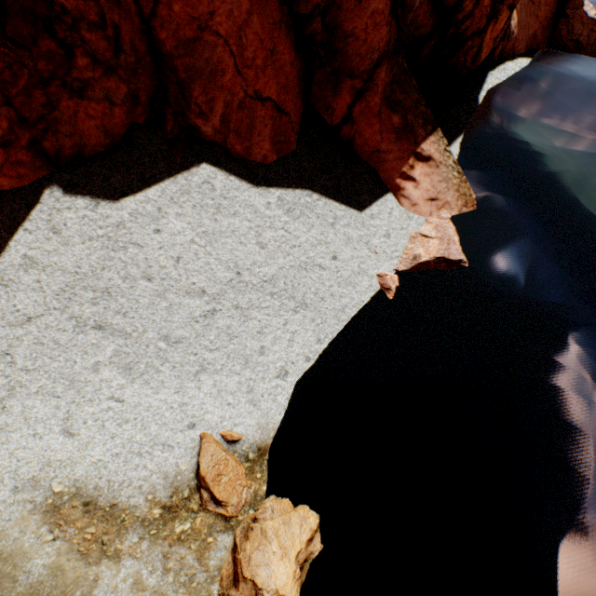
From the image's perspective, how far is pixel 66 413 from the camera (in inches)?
237

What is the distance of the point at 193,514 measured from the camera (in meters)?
5.96

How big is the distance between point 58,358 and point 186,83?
299 inches

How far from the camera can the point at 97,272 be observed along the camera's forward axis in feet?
23.1

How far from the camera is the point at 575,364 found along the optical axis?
891 cm

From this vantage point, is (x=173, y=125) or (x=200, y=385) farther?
(x=173, y=125)

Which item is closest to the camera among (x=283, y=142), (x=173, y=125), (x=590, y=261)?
(x=173, y=125)

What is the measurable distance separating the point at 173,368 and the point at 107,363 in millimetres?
1362

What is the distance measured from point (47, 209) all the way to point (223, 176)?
4323 millimetres

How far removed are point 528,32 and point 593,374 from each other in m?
23.8

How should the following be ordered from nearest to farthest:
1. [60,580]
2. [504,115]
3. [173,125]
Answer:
[60,580] < [173,125] < [504,115]

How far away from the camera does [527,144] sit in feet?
47.9

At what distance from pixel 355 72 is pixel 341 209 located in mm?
4874

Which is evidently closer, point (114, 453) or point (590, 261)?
point (114, 453)

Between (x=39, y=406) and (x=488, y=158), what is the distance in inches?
713

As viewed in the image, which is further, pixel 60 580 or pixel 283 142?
pixel 283 142

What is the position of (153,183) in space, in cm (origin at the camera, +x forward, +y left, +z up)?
(785, 382, 301)

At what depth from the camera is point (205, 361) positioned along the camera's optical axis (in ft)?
23.4

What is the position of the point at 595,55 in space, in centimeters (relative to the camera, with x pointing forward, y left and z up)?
(2119, -2115, 1725)

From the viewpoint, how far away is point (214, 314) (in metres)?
7.55

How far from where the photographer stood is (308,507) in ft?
21.3

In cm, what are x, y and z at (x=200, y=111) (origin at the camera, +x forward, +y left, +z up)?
(825, 269, 517)

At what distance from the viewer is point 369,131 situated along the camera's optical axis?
35.1ft
